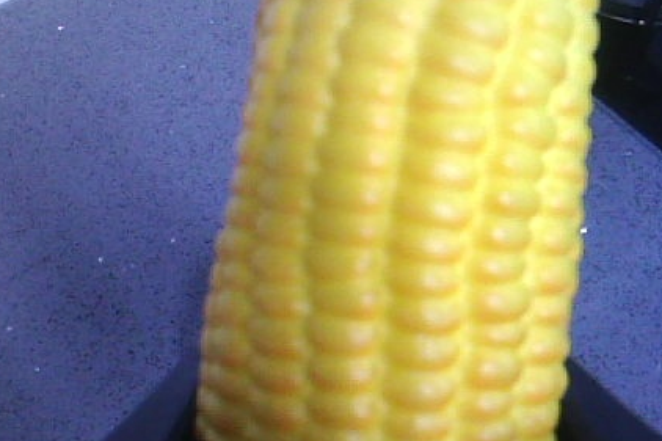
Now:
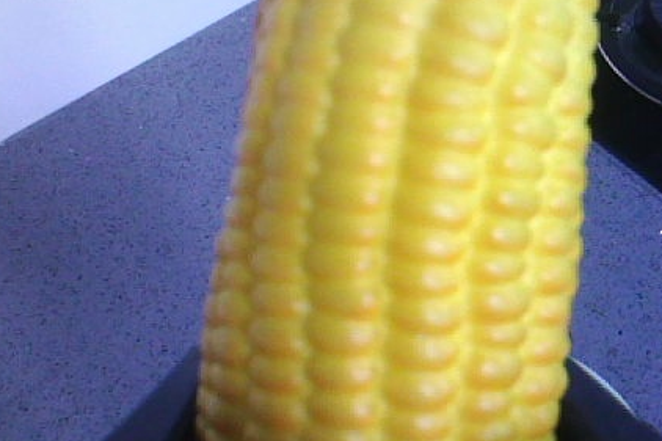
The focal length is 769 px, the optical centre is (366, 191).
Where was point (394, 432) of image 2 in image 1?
moved
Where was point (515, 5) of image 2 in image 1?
moved
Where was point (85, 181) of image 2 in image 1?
[57, 47]
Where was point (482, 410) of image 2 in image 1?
moved
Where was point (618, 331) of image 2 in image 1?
hidden
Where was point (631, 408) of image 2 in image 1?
hidden
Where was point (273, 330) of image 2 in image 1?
moved
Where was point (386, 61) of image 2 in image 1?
moved
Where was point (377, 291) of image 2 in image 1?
moved
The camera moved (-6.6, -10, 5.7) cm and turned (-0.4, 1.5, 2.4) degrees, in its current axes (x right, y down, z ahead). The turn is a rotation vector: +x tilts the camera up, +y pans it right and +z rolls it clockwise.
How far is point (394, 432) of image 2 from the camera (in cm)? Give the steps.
Same point in image 1: it moved, so can't triangulate
Depth: about 8.1 cm
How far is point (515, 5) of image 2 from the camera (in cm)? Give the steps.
Same point in image 1: it moved, so can't triangulate
Depth: about 8.2 cm
